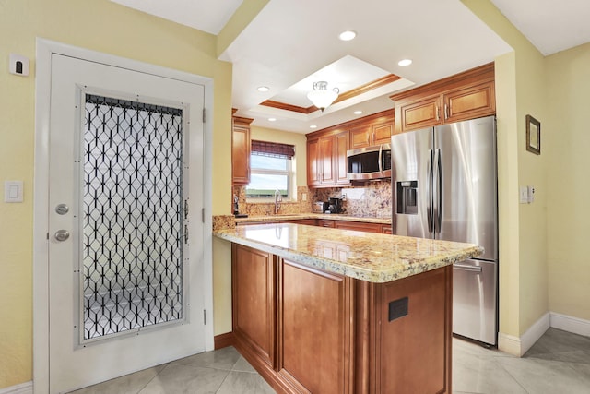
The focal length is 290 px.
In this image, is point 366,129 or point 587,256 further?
point 366,129

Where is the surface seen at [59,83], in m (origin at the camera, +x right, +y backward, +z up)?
(-1.42, -1.78, 0.68)

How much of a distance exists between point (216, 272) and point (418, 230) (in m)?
1.89

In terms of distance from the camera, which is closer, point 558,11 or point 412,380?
point 412,380

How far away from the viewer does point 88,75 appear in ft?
6.13

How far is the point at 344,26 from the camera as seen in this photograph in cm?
193

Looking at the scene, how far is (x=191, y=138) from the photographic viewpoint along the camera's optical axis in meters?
2.21

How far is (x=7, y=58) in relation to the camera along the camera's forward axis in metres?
1.65

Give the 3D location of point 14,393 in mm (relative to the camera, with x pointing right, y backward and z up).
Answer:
(-1572, -1651, -1100)

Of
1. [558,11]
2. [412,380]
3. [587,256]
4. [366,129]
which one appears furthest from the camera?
[366,129]

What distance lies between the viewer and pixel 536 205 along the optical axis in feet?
8.54

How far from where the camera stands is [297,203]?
17.1ft

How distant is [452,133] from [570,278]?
172 centimetres

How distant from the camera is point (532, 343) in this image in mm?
2416

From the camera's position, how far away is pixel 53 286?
5.75ft

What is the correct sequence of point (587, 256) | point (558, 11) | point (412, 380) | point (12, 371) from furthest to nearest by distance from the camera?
point (587, 256)
point (558, 11)
point (12, 371)
point (412, 380)

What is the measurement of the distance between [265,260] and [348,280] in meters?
0.75

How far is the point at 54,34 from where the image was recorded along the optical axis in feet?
5.82

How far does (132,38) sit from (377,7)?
5.33ft

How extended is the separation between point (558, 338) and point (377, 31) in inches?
116

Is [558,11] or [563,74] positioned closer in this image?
[558,11]

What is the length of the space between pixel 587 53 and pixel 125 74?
376 centimetres

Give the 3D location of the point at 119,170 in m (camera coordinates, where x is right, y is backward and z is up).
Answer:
(-1.17, -1.96, 0.18)
